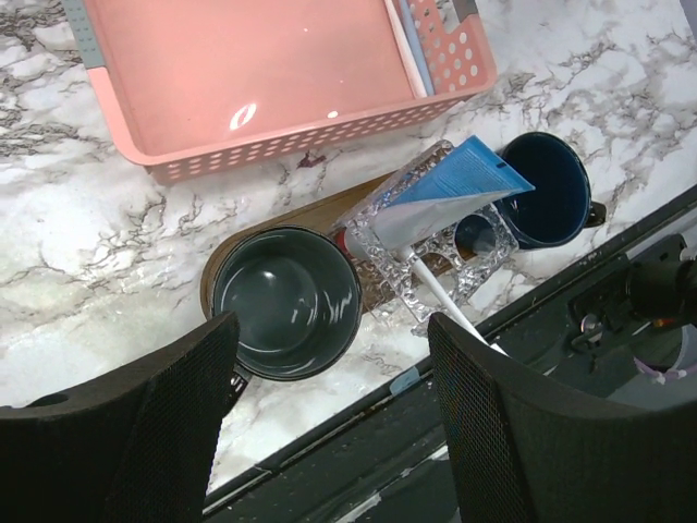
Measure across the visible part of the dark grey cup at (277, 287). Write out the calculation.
Physical size ≈ 9.0 cm
Edges: (245, 236), (328, 367)
Size in the image = √((328 - 245)² + (367 - 236)²) = 155 px
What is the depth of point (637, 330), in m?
0.484
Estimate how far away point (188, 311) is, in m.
0.336
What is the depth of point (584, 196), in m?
0.336
